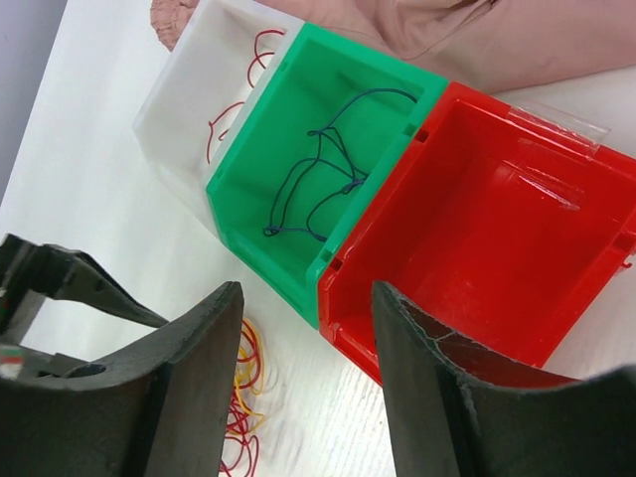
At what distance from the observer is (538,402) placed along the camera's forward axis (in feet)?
0.145

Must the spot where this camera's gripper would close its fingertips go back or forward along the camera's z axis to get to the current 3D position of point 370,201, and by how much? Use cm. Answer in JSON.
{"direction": "forward", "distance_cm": 10.6}

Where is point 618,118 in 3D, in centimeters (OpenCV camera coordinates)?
(18.7, -7.5, 26.9)

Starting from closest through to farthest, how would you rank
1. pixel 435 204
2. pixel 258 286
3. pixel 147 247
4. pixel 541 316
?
pixel 541 316 → pixel 435 204 → pixel 258 286 → pixel 147 247

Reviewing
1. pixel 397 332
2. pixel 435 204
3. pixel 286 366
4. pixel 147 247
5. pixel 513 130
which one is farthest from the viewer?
pixel 147 247

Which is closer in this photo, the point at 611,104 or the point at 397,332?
the point at 397,332

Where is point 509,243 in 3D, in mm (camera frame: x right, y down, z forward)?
(126, 4, 286)

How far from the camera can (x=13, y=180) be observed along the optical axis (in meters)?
0.631

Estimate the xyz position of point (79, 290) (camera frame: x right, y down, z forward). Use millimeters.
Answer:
(-128, 28, 226)

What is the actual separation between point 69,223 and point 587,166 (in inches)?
22.01

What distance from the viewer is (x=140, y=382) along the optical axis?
0.064 meters

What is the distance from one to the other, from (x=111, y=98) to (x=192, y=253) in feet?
0.867

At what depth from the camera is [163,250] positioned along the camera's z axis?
448 mm

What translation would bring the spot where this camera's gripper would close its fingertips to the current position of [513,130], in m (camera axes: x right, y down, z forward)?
(0.107, -0.074, 0.078)

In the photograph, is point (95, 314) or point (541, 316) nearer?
point (541, 316)

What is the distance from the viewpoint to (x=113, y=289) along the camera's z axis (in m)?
0.252

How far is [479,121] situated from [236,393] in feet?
0.942

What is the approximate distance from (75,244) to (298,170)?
0.334 meters

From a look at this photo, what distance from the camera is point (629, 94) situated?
26.8 centimetres

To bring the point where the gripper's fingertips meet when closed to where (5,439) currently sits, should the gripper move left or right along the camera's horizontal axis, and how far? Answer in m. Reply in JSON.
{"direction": "left", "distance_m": 0.024}

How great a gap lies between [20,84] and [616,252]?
2.619ft

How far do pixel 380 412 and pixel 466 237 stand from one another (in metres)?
0.140

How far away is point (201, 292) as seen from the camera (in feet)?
1.353

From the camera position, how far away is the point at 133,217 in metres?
0.481

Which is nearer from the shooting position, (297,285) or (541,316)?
(541,316)

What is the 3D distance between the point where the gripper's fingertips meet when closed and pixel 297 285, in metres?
0.162

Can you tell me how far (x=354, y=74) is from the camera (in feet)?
1.033
